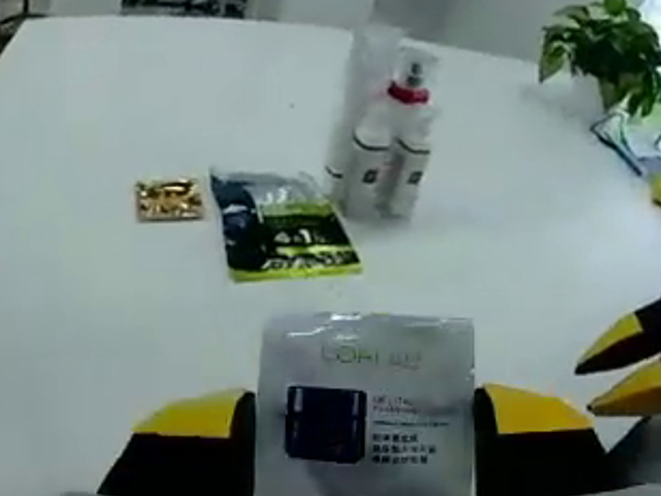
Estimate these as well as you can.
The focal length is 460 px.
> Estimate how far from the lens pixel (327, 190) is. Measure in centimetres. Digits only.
46.9
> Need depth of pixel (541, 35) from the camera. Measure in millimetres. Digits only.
2390
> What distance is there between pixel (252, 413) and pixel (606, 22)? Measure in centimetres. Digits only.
122.6
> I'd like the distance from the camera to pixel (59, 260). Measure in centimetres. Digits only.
31.5
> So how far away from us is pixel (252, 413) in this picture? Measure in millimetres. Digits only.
112
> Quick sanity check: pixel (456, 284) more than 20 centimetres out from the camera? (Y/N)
Y
